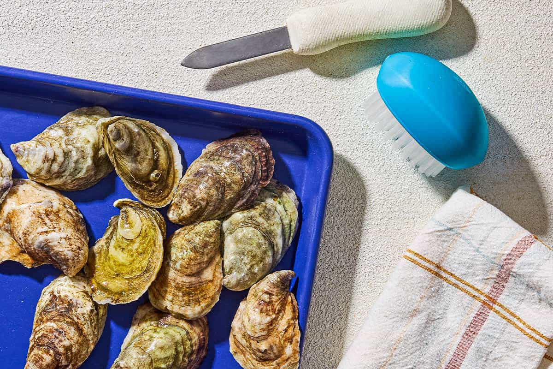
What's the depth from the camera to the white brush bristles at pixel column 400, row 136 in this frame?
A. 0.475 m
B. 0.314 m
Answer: A
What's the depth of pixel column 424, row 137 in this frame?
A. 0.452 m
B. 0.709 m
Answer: A
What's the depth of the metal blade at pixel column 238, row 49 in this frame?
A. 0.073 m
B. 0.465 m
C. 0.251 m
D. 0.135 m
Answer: B
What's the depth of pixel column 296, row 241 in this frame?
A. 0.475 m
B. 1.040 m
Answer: A
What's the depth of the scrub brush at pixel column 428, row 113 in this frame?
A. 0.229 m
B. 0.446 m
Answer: B
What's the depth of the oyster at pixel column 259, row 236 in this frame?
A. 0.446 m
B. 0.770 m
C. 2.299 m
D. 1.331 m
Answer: A
